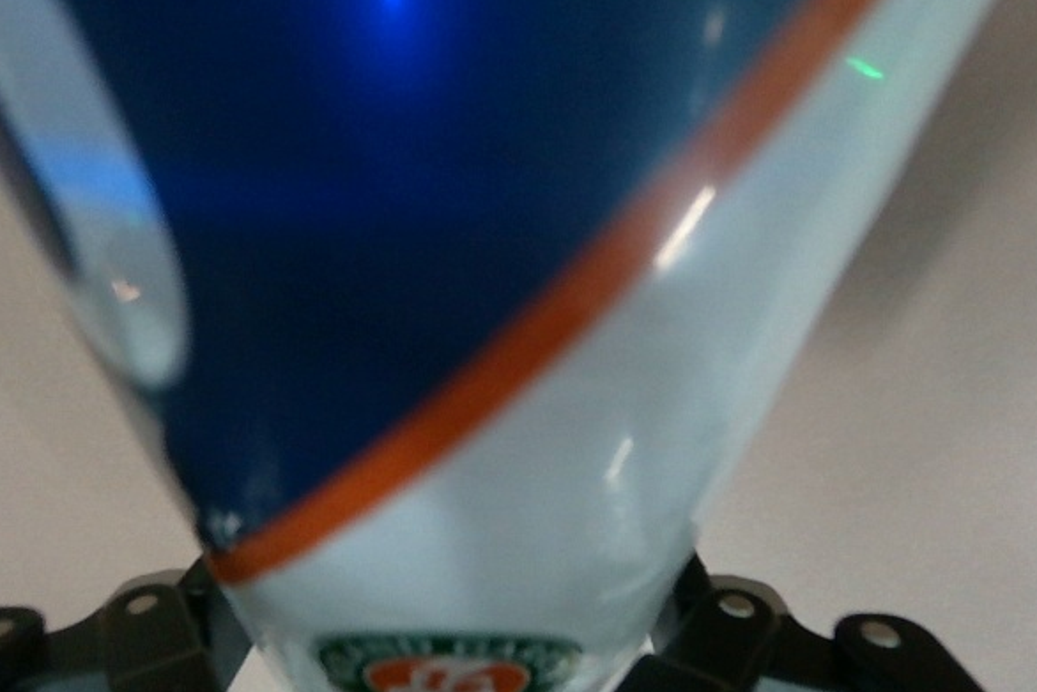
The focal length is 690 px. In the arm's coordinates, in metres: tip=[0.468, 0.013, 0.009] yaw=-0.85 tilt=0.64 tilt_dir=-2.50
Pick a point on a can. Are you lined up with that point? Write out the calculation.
Can: pixel (462, 298)
Spot straight below the gripper: (466, 480)
Gap right in the picture ≈ 0.004 m
Gap up in the picture ≈ 0.074 m
Picture right, in the arm's axes = (cos(yaw), sin(yaw)) = (cos(-0.85), sin(-0.85)) = (0.660, -0.751)
Picture up, in the arm's axes = (-sin(yaw), cos(yaw)) = (0.751, 0.660)
Move = gap right * picture right + gap up * picture up = 0.004 * (0.660, -0.751) + 0.074 * (0.751, 0.660) = (0.058, 0.046) m
Goal = tip + move = (0.468, 0.013) + (0.058, 0.046) = (0.526, 0.059) m
Distance to move = sqrt(0.058^2 + 0.046^2) = 0.074 m
Lined up (within 0.02 m)? 0.074 >= 0.02, so no
